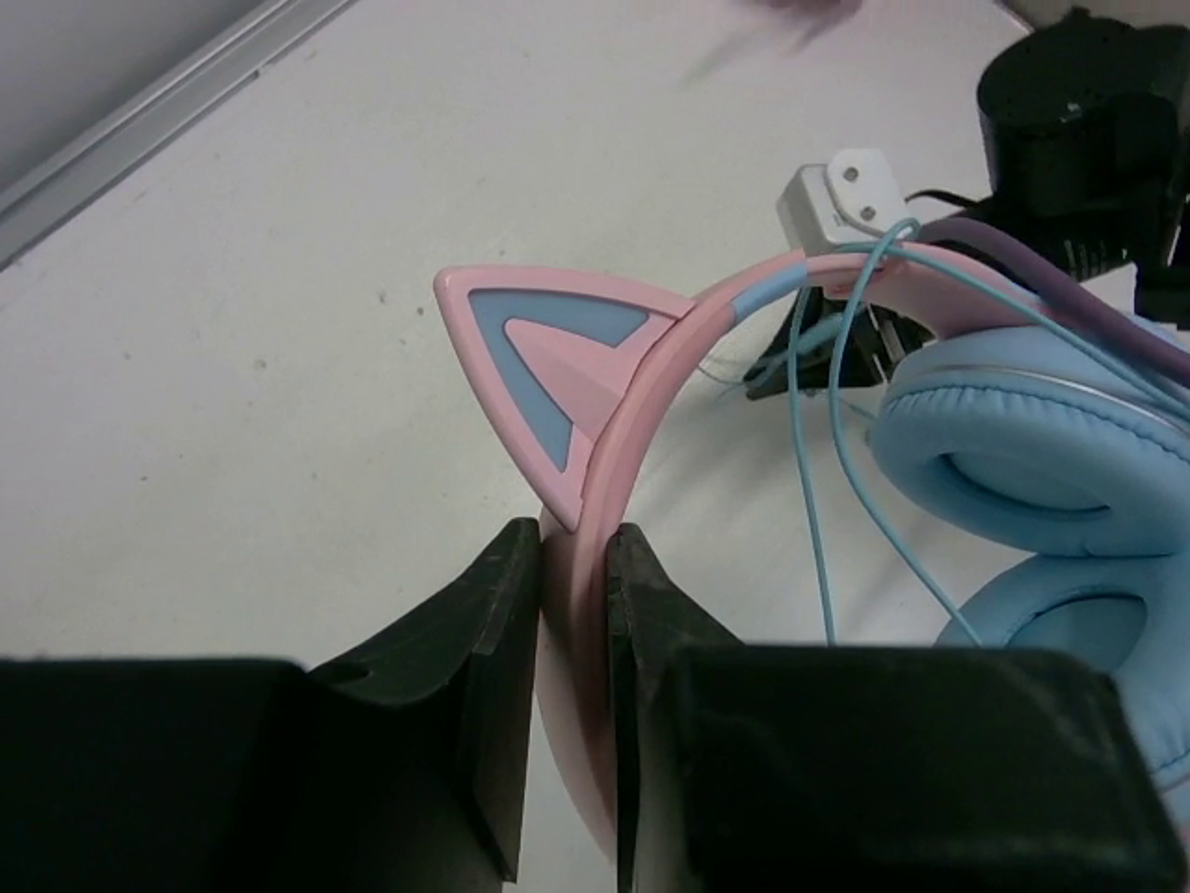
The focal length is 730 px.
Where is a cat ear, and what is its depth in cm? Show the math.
Location: (551, 343)
Endpoints: (443, 315), (615, 407)
Size in the image = sqrt((615 - 443)**2 + (407 - 315)**2) = 195 px
Physical size ~ 3.7 cm
Depth = focal length * physical size / size in the image = 730 * 3.7 / 195 = 13.9 cm
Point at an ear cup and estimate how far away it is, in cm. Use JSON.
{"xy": [1006, 432], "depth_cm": 18.3}
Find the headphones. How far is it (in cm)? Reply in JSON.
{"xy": [1044, 441], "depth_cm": 17.9}
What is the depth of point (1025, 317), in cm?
17.9
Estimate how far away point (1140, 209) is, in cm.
29.3
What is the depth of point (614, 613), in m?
0.097
